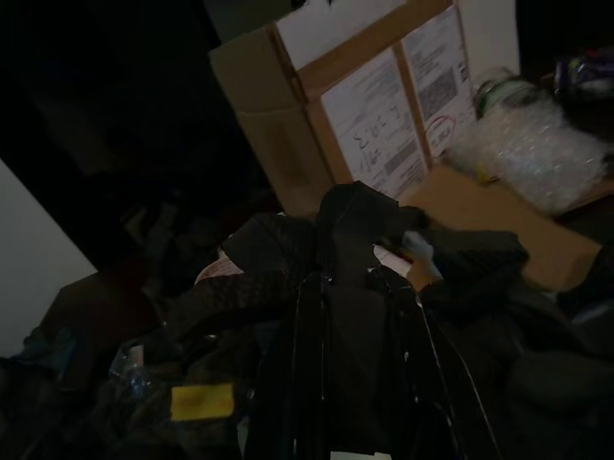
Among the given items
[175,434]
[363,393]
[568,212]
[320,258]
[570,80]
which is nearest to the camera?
[363,393]

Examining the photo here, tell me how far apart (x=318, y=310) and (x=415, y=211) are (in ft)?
0.853

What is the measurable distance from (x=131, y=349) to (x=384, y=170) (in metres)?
0.264

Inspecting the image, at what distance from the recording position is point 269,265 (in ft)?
0.408

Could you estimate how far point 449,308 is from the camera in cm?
11.6

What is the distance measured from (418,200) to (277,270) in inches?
9.39

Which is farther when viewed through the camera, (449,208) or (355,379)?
(449,208)

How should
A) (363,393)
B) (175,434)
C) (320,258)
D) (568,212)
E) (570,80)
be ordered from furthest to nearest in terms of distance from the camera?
1. (570,80)
2. (568,212)
3. (175,434)
4. (320,258)
5. (363,393)

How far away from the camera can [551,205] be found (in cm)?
30.3

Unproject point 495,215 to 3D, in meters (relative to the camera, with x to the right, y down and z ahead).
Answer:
(0.131, -0.010, 0.274)

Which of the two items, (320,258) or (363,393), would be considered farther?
(320,258)

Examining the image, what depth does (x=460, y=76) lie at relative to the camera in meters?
0.431

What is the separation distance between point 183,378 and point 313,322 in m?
0.209

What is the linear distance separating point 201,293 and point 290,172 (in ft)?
0.999

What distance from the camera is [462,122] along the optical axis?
44.6 cm

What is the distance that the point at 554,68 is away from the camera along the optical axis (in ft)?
1.515

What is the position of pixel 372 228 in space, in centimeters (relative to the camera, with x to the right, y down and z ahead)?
(2.1, 0.0, 12.9)

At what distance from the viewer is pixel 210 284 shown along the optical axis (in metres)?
0.103

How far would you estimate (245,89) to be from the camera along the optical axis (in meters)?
0.360

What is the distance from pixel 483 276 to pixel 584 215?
0.257 meters

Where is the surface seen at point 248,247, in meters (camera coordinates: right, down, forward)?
(-0.020, 0.006, 0.132)

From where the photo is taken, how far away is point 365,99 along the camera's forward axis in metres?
0.351

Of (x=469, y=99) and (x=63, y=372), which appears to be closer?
(x=63, y=372)
